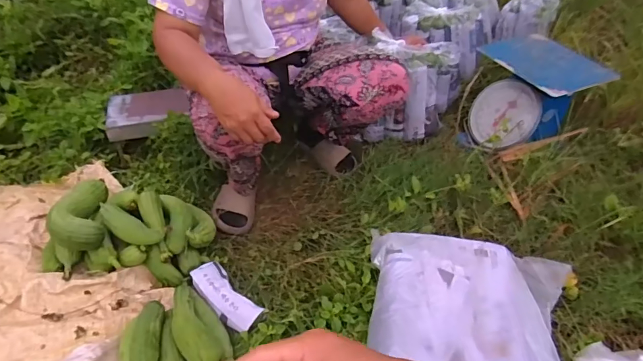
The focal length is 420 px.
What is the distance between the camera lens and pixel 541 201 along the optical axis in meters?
1.037

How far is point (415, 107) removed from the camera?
121.0cm

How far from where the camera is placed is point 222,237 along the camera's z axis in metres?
1.027

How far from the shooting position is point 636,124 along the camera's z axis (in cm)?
118.4

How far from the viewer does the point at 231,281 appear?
922 mm

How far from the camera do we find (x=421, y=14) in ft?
4.630

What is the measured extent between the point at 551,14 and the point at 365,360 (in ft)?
4.848

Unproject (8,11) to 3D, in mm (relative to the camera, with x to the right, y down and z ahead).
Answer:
(-1050, -566, 1404)

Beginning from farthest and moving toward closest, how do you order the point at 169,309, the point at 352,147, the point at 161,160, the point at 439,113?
1. the point at 439,113
2. the point at 352,147
3. the point at 161,160
4. the point at 169,309

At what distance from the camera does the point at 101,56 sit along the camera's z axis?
60.87 inches

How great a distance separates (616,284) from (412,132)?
2.107ft

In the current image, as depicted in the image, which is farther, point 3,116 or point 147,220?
point 3,116

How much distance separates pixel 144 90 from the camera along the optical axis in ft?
4.212

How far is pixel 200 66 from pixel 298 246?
45.4cm

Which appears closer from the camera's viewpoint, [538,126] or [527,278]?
[527,278]

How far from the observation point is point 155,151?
3.696ft

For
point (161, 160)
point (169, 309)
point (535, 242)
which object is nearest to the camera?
point (169, 309)

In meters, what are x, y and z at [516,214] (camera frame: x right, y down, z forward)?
(0.468, 0.081, 1.003)

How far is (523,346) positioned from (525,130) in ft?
1.997

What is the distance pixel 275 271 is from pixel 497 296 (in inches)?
18.89

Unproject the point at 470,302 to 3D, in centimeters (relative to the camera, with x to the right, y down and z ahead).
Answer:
(29.1, 23.9, 81.9)

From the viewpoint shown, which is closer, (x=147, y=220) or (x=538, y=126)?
(x=147, y=220)

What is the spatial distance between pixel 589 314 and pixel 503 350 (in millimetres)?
213
